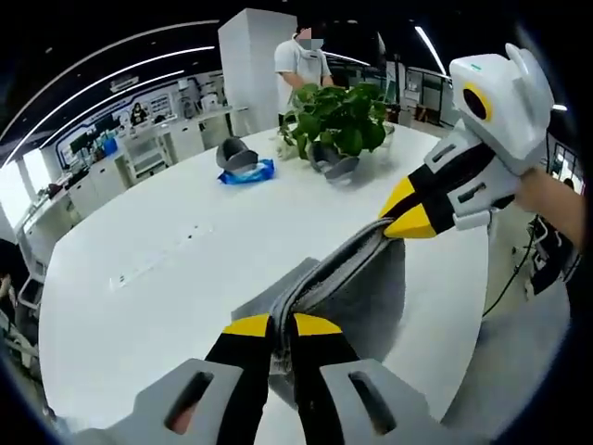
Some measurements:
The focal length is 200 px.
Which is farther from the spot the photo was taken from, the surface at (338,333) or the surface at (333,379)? the surface at (338,333)
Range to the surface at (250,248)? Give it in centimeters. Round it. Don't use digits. thirty-seven centimetres
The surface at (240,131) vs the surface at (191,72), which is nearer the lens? the surface at (240,131)
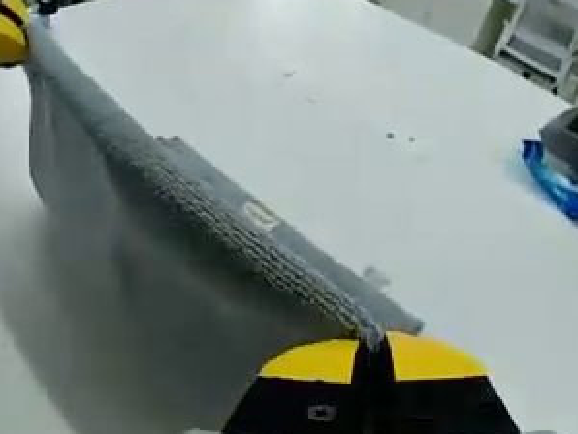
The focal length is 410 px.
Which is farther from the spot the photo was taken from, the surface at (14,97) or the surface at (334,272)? the surface at (14,97)
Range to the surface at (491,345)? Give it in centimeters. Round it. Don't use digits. thirty-three centimetres
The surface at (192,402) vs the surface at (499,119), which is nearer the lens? the surface at (192,402)
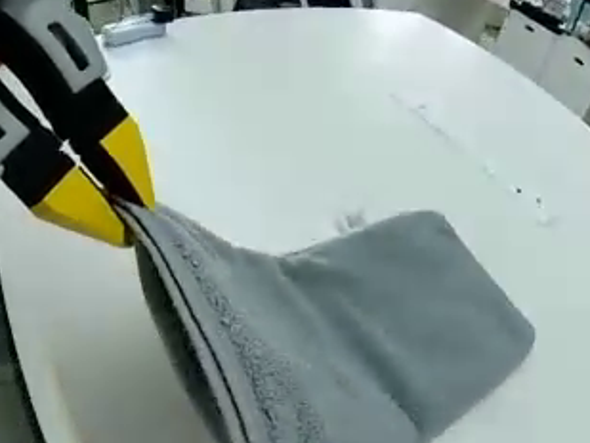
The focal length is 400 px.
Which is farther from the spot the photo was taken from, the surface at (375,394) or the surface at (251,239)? the surface at (251,239)
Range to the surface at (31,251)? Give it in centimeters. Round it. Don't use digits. thirty centimetres
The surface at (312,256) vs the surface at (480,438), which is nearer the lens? the surface at (480,438)
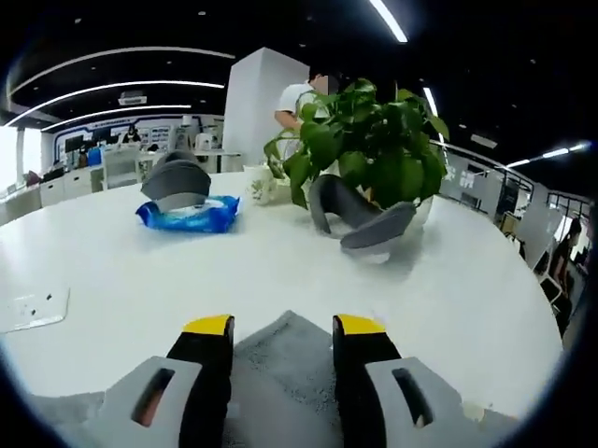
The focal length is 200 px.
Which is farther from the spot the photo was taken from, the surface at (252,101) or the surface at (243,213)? the surface at (252,101)
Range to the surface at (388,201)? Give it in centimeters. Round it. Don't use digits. twenty-seven centimetres
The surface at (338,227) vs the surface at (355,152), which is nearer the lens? the surface at (355,152)
